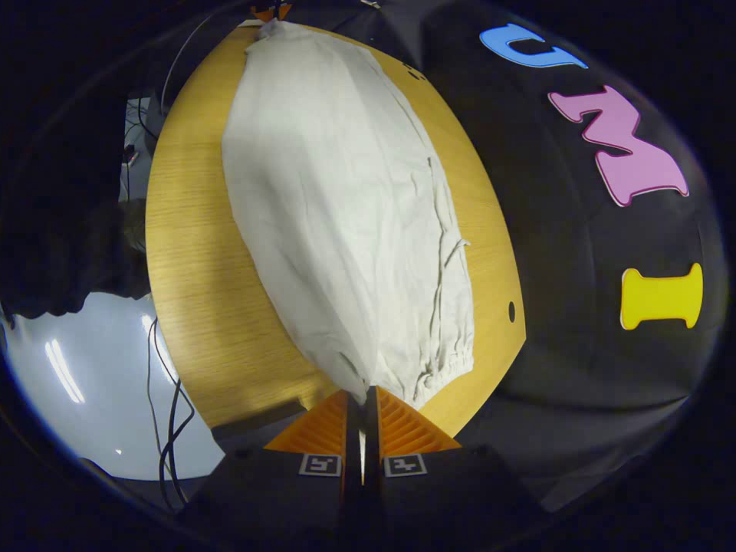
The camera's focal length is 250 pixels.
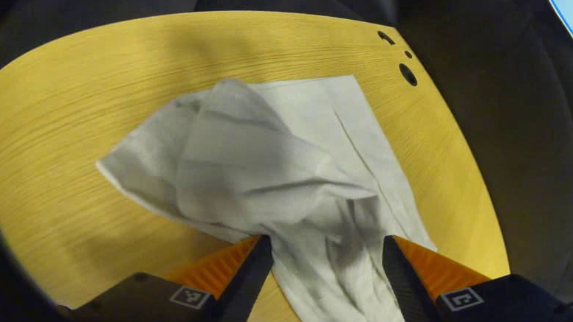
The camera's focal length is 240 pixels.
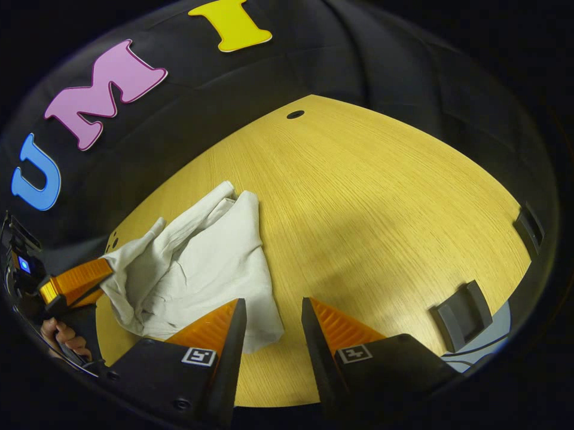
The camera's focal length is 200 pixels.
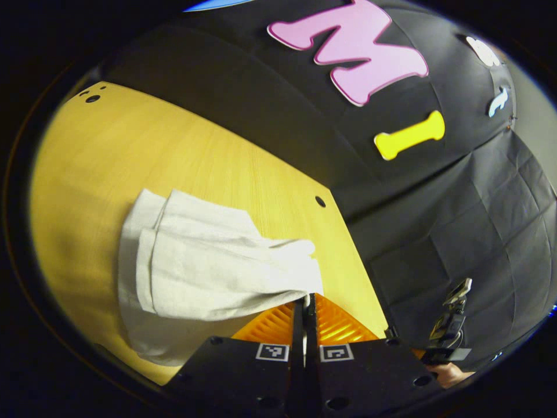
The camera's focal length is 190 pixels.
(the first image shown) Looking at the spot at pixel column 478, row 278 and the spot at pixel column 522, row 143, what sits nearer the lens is the spot at pixel column 478, row 278.
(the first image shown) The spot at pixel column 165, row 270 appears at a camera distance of 5 inches.
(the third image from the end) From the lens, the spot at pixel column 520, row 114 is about 11 inches away.
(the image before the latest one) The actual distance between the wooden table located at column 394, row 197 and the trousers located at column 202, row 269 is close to 11 inches.
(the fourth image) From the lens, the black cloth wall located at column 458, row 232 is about 24 inches away.
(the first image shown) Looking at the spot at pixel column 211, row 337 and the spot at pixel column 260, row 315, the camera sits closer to the spot at pixel column 211, row 337.
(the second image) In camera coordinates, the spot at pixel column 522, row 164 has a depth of 12 inches.
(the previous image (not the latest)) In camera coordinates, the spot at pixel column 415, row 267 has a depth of 6 inches.
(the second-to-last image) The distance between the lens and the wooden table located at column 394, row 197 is 8 inches.
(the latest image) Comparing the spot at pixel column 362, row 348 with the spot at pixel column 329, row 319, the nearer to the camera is the spot at pixel column 362, row 348.
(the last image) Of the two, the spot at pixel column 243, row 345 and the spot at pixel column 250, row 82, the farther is the spot at pixel column 250, row 82.
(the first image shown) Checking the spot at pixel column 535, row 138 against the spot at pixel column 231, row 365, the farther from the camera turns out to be the spot at pixel column 535, row 138.
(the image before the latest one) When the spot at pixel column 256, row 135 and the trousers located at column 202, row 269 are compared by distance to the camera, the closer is the trousers located at column 202, row 269.
